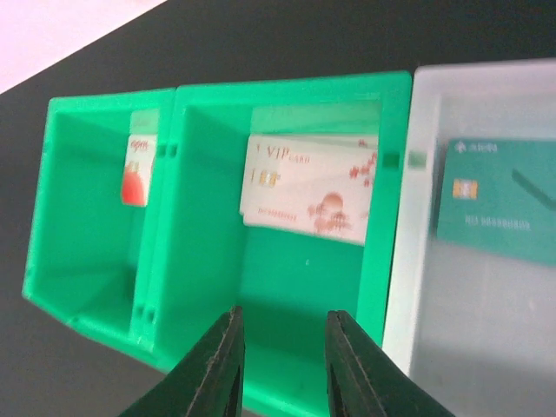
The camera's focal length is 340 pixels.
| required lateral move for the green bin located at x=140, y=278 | left |
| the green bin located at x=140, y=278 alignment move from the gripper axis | 77 millimetres left, 42 millimetres down |
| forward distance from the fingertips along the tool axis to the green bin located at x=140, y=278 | 76 millimetres |
